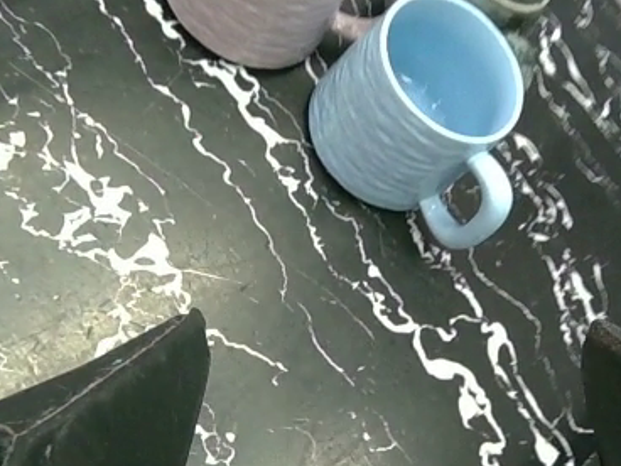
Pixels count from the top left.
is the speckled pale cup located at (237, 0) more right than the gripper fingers No.
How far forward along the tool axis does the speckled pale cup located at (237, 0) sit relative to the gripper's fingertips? 23.5 cm.
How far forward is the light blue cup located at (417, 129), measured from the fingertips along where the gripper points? 17.9 cm.
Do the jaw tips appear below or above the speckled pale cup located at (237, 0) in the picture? Below.
